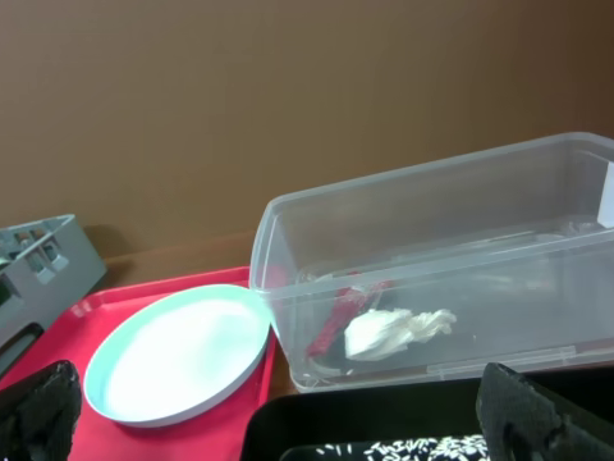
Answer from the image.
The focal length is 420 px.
- So how far away from us is point (530, 220) in this picture?
- 44.7 cm
- Point (92, 398) — depth?
- 35.3 cm
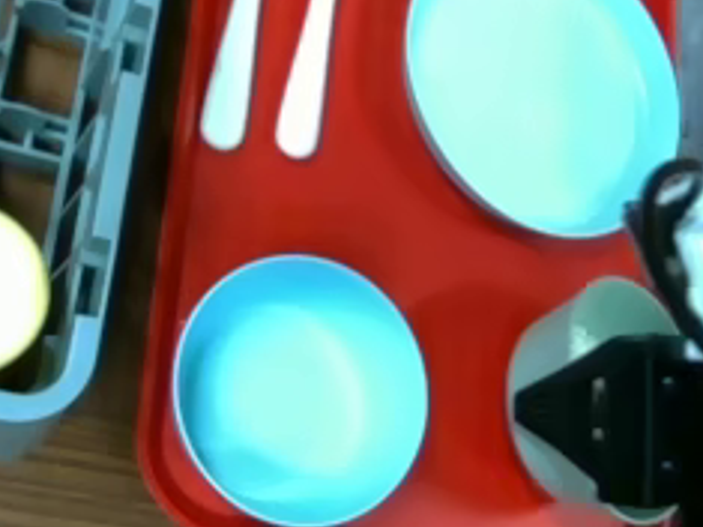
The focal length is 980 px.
- So how far away from us is point (13, 315) in this picture?
- 31.6 cm
- Point (542, 387) — depth?
- 44.0 cm
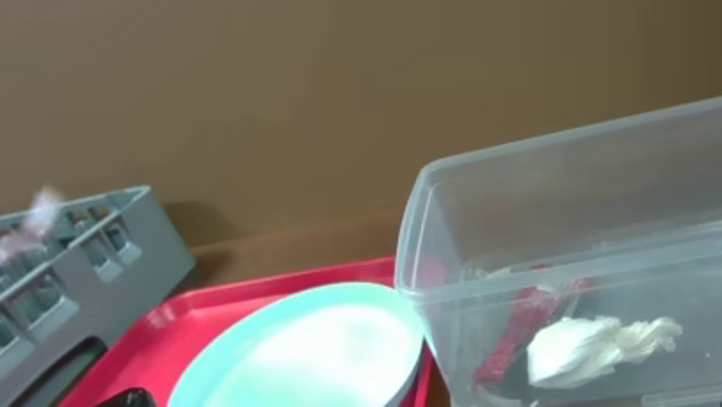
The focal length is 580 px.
- So how far away from us is point (265, 228) in this picture?
- 69.7 cm
- Point (585, 390) — depth?
- 30.0 cm
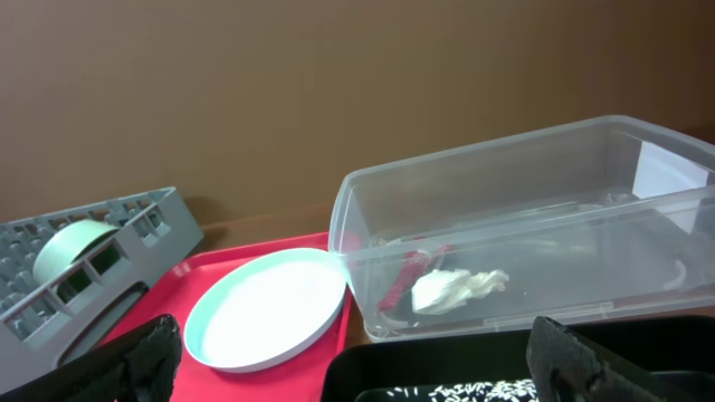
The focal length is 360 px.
- So how far away from us is point (68, 37) in this picture?
- 57.2 cm
- Point (200, 85) — depth?
- 58.2 cm
